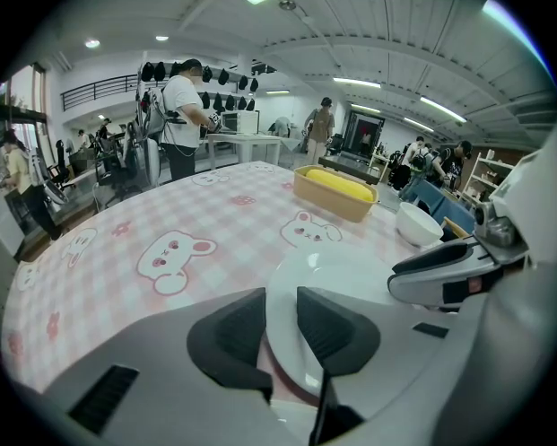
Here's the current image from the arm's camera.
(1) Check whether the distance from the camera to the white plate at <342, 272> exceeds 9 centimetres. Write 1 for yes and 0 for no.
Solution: 1
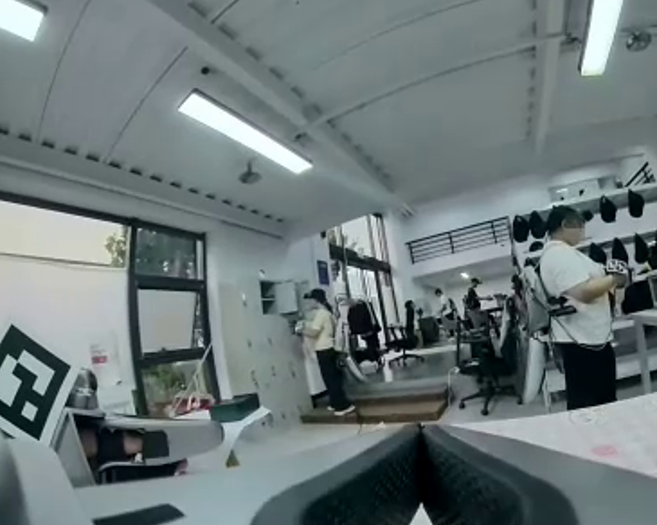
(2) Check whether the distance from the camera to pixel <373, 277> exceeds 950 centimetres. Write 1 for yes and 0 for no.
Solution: 0
